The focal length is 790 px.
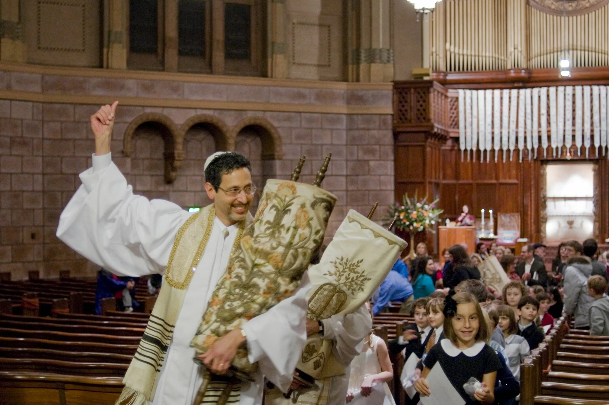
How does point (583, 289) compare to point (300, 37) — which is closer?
point (583, 289)

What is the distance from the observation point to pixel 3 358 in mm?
5173

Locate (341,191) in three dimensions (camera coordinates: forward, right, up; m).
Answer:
(15.51, 0.73, 0.21)

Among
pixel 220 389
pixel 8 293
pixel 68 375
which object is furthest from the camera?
pixel 8 293

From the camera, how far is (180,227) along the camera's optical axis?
3.01 meters

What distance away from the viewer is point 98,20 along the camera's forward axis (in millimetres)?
14331

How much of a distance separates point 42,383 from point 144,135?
417 inches

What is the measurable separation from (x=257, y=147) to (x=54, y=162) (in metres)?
3.89

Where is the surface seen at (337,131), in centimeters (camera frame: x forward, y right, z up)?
(1559, 65, 139)

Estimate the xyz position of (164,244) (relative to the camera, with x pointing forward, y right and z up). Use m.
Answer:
(3.00, -0.53, -0.16)

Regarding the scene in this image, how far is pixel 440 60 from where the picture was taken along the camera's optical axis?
17544 millimetres

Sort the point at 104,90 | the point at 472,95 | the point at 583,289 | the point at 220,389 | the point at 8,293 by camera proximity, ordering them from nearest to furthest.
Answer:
the point at 220,389 < the point at 583,289 < the point at 8,293 < the point at 104,90 < the point at 472,95

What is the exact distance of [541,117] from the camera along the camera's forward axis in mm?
17273

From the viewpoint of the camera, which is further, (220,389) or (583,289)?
(583,289)

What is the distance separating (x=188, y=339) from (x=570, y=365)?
10.9ft

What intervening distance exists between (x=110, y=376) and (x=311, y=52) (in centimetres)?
1177

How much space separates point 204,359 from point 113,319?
5.01 meters

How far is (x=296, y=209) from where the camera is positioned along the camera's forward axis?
265 cm

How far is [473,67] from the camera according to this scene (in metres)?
17.7

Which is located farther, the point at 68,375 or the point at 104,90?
the point at 104,90

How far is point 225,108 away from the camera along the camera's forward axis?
1478cm

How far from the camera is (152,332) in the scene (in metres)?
2.88

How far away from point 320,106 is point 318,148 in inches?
32.5
